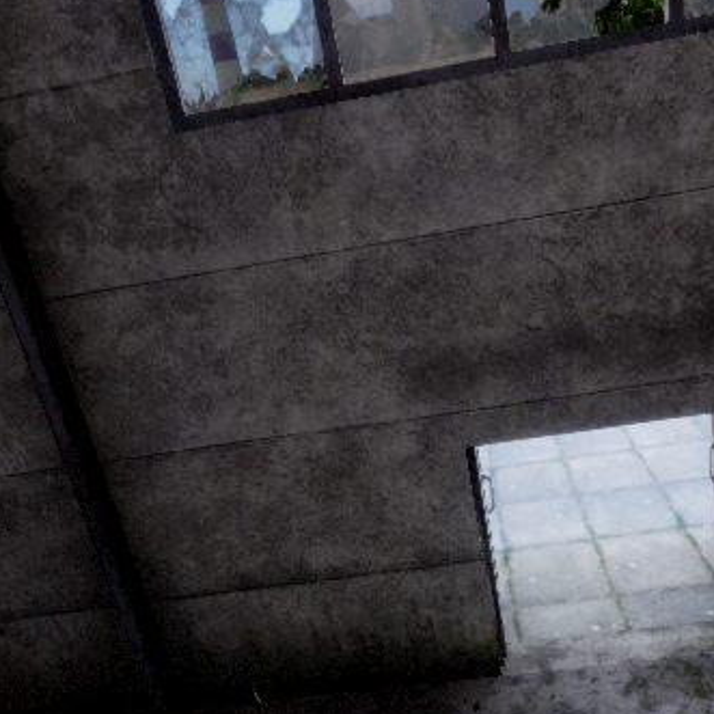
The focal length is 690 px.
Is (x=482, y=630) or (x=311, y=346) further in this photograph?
(x=482, y=630)

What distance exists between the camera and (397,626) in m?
5.83

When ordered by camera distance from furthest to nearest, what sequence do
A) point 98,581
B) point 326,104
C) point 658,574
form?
1. point 658,574
2. point 98,581
3. point 326,104

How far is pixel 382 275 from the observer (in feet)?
16.1

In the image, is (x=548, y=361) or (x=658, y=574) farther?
(x=658, y=574)

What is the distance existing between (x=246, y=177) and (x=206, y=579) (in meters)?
3.31

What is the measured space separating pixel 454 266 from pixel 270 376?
1596mm

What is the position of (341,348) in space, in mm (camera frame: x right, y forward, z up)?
(-95, 5105, 63)

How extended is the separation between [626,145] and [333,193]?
198 cm

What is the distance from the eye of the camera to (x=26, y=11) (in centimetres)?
464

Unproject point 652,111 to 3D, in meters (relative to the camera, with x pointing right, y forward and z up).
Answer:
(1.93, 4.36, 1.59)

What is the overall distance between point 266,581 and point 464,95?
409 cm

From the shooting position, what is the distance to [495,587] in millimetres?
5849

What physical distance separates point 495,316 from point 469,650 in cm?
296

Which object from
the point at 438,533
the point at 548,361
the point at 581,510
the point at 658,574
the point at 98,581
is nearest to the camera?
the point at 548,361

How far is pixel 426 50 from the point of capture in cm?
2130

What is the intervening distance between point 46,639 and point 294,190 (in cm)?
453

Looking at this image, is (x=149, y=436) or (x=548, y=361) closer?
(x=548, y=361)

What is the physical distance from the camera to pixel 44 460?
568 centimetres

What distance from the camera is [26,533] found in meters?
5.93

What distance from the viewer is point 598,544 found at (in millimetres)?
7469

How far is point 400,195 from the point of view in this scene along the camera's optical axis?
186 inches

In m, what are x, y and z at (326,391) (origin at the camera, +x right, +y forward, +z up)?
(-0.21, 5.23, -0.26)
